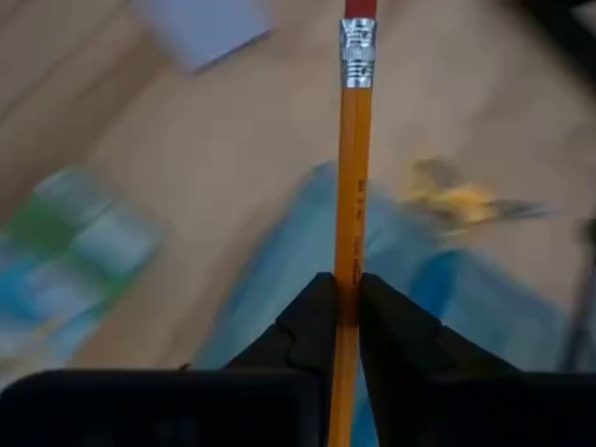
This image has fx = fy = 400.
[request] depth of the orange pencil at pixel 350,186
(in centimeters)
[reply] 8.9
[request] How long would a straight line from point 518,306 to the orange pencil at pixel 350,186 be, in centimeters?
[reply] 34.3
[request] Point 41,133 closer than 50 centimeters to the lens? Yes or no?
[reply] Yes.
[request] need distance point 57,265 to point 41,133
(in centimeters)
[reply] 9.1
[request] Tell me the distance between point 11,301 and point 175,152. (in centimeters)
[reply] 13.2
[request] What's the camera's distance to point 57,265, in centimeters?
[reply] 22.1
